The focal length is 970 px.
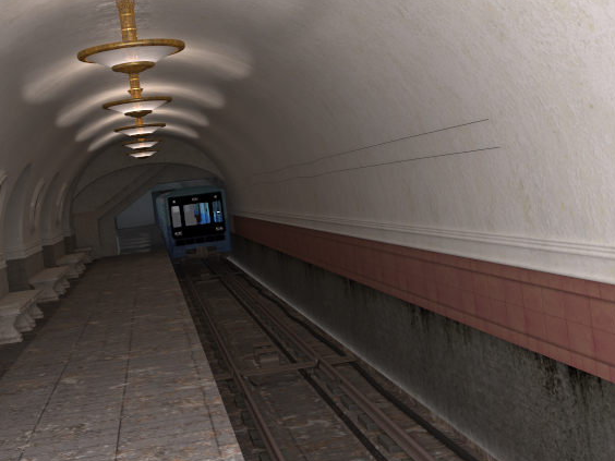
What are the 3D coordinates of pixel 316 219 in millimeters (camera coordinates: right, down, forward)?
(156, -192, 16873)

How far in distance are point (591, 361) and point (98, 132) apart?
19.7 meters

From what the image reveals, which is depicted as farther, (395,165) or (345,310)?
(345,310)

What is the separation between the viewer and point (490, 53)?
6.88 metres

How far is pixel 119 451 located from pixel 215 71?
28.7 feet

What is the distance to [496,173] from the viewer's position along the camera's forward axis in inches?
313

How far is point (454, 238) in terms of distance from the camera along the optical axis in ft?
30.8

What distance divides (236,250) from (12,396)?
2573 centimetres

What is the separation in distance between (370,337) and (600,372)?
7783mm

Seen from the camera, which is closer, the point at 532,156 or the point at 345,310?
the point at 532,156

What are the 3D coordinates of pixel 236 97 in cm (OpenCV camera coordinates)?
(-125, -234, 1687)

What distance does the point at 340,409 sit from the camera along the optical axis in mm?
12337

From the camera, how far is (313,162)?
15.7 metres

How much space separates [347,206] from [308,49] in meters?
3.98

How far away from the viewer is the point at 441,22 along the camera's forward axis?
23.6 feet

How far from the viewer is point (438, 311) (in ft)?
34.0

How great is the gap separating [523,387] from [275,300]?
1538cm

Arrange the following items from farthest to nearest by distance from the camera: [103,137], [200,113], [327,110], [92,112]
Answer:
[103,137]
[200,113]
[92,112]
[327,110]

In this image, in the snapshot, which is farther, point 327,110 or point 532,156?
point 327,110

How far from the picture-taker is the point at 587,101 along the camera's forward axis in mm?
5999

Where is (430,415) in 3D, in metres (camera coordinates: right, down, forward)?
(1.41, 2.14, 11.42)

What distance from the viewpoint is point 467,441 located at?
10122 millimetres

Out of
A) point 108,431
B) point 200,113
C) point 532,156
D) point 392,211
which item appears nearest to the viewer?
point 532,156
